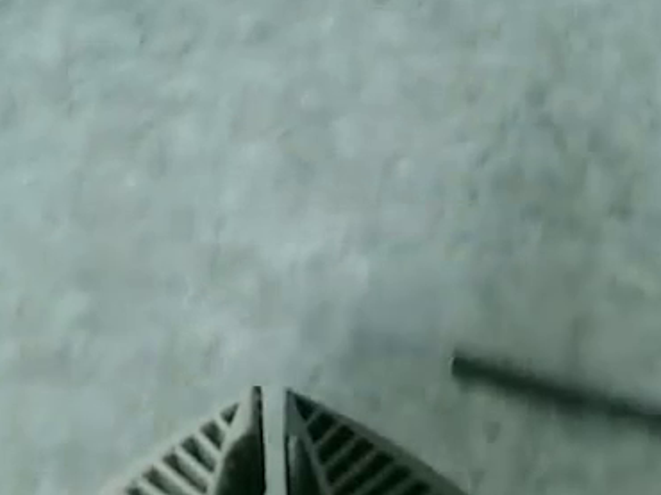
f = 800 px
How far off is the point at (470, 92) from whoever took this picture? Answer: Approx. 246 millimetres
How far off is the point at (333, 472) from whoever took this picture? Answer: Approx. 105 millimetres
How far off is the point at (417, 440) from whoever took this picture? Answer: Approx. 195 millimetres
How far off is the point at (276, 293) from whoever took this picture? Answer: Approx. 217 millimetres
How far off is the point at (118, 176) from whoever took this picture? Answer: Approx. 240 millimetres
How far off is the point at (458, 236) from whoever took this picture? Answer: Approx. 221 millimetres
